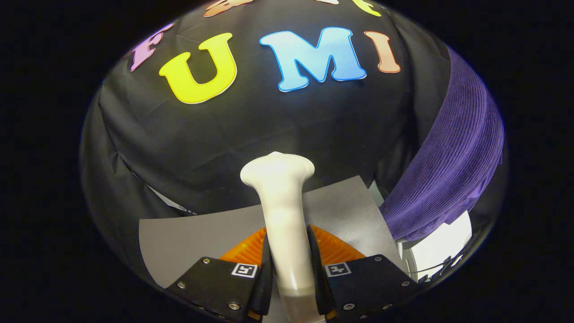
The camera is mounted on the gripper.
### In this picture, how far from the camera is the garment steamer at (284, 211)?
Looks like 13.0cm.

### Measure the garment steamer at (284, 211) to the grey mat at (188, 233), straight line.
It comes to 19.9cm.

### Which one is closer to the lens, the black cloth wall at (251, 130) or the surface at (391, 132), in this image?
The black cloth wall at (251, 130), by the look of it.

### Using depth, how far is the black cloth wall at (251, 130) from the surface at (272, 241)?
54.2cm

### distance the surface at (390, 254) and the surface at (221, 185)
Around 76.7cm, point to point.

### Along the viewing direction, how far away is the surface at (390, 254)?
Roughly 10.9cm from the viewpoint.

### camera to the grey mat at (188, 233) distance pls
Somewhere near 18.3cm.

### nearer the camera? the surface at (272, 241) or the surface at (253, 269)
The surface at (253, 269).

